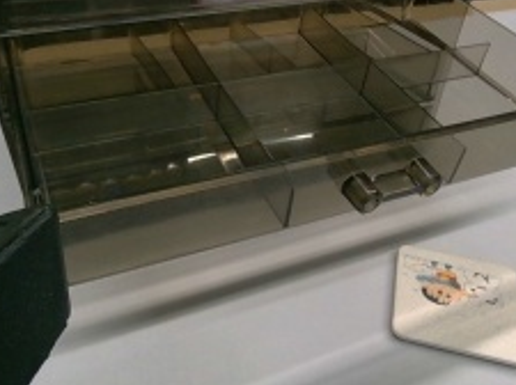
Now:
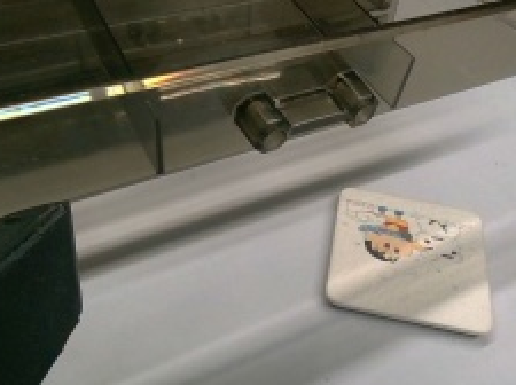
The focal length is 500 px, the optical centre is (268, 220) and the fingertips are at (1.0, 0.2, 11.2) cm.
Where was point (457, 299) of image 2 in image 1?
[500, 336]
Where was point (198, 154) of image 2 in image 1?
[312, 214]
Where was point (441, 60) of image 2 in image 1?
[486, 149]
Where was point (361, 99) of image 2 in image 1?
[430, 177]
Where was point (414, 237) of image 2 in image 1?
[462, 286]
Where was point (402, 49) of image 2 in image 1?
[457, 141]
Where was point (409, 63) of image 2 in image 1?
[462, 151]
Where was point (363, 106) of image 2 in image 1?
[432, 182]
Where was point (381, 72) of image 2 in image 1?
[441, 157]
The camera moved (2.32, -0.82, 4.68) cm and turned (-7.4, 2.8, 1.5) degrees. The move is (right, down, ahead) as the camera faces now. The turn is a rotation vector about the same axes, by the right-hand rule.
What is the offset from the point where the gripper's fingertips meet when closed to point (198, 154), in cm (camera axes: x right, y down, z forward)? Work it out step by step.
Match in image 1: (312, 214)
Lens distortion: small
With the camera's turn undone = (312, 214) rotated by (7.4, -2.8, -1.5) degrees = (287, 148)
Shift in x = 287 − 198 = 89 px
Pixels from centre = 287 − 268 = 19 px
Depth = (focal length × move right − pixels from centre × move ahead) / shift = (500 × 2.32 − 19 × 4.68) / 89 = (1160 − 88.92) / 89 = 1071.08 / 89 = 12.0 cm
Right of the camera = (x − centre x) × depth / focal length = (198 − 268) × 12.0 / 500 = -1.7 cm
Down from the camera = (y − centre y) × depth / focal length = (154 − 220) × 12.0 / 500 = -1.6 cm
From the fingertips = (right, down, depth) − fingertips = (-1.7, -1.6, 12.0) − (1.0, 0.2, 11.2) = (-2.7, -1.8, 0.8) cm
Is that point where the fingertips would close? maybe
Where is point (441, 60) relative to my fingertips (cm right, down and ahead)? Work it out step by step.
Match in image 1: (486, 149)
Lens distortion: small
With the camera's turn undone = (486, 149) rotated by (7.4, -2.8, -1.5) degrees = (460, 78)
Shift in x = 460 − 441 = 19 px
Pixels from centre = 460 − 268 = 192 px
Depth = (focal length × move right − pixels from centre × move ahead) / shift = (500 × 2.32 − 192 × 4.68) / 19 = (1160 − 898.56) / 19 = 261.44 / 19 = 13.8 cm
Right of the camera = (x − centre x) × depth / focal length = (441 − 268) × 13.8 / 500 = 4.8 cm
Down from the camera = (y − centre y) × depth / focal length = (60 − 220) × 13.8 / 500 = -4.4 cm
From the fingertips = (right, down, depth) − fingertips = (4.8, -4.4, 13.8) − (1.0, 0.2, 11.2) = (3.8, -4.6, 2.6) cm
Is that point where the fingertips would close? no
